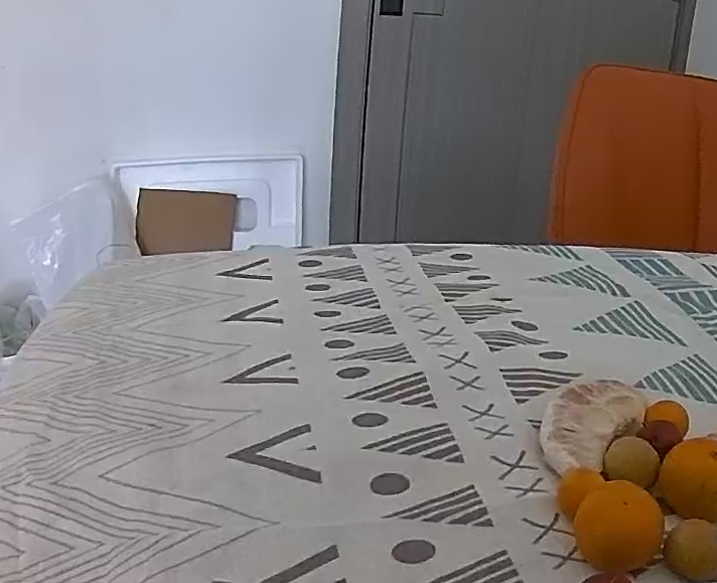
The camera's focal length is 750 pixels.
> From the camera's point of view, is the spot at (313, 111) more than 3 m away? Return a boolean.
False
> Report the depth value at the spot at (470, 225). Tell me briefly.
The depth of the spot at (470, 225) is 1.91 m.
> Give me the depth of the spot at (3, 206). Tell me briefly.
The spot at (3, 206) is at a depth of 1.75 m.
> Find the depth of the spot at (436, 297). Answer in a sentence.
Judging by eye, the spot at (436, 297) is 0.54 m from the camera.
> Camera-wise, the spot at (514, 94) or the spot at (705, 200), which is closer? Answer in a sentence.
Of the spot at (514, 94) and the spot at (705, 200), the shallower in depth is the spot at (705, 200).
